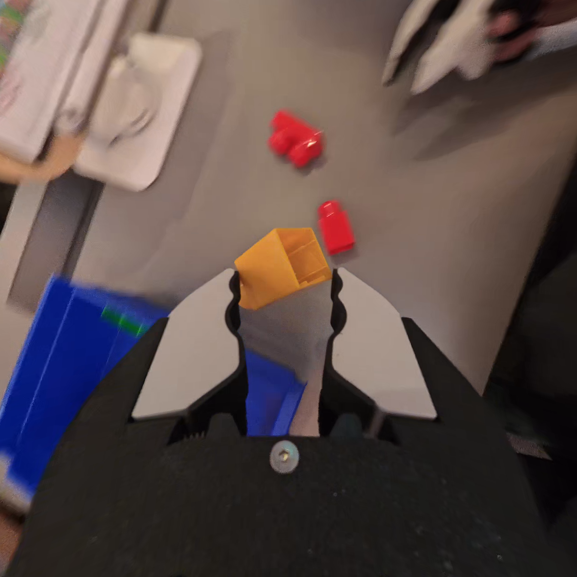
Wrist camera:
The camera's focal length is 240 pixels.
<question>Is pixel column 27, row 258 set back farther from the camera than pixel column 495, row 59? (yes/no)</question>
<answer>Yes.</answer>
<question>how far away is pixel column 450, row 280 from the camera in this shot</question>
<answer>Approximately 270 millimeters.</answer>
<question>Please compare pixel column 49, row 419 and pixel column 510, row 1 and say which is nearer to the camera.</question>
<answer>Pixel column 510, row 1.</answer>
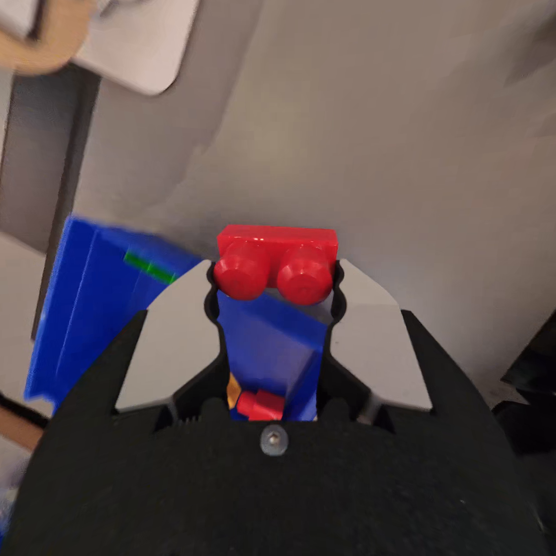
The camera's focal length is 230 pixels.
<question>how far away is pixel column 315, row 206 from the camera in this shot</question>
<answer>Approximately 268 millimeters.</answer>
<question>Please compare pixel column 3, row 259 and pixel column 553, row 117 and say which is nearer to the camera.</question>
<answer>Pixel column 553, row 117.</answer>
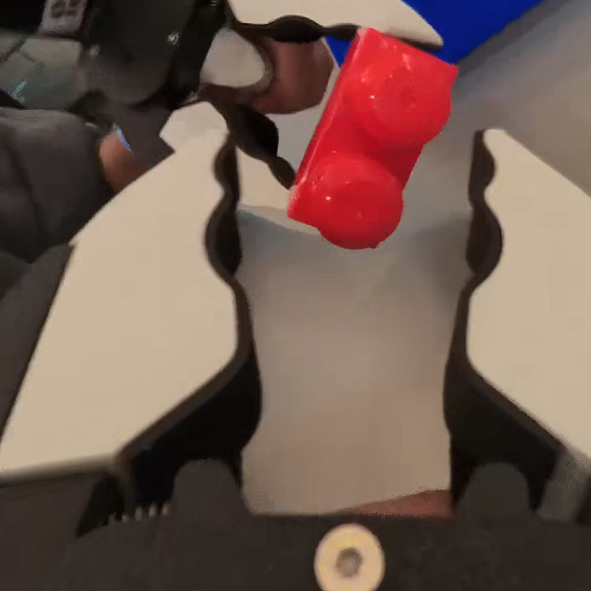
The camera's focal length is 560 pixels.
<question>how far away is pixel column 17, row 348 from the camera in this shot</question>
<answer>Approximately 80 millimeters.</answer>
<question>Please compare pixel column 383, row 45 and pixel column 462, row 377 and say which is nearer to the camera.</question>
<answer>Pixel column 462, row 377.</answer>
